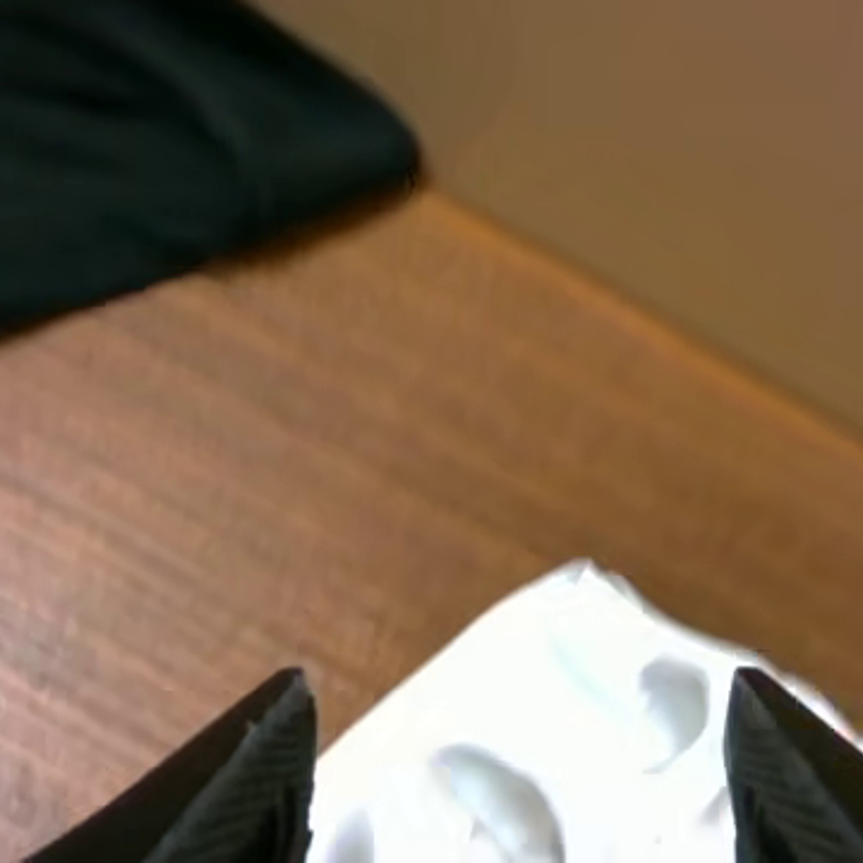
Is the black garment at pixel <29, 147> to the gripper's left or to its right? Answer in a sentence.
To grasp the black garment at pixel <29, 147>, the jaws have to slide left.

Along the approach axis only, how far from the fingertips to the black garment at pixel <29, 147>? Round it. Answer in a sentence.
Measured along the approach axis, the fingertips are short of the black garment at pixel <29, 147> by 14 centimeters.

How far vertically does the black garment at pixel <29, 147> sit from the gripper's forward line, in the gripper's own frame? Round it. Answer in a sentence.
In the tool frame, the up-or-down offset from the tool line to the black garment at pixel <29, 147> is 5 centimeters up.

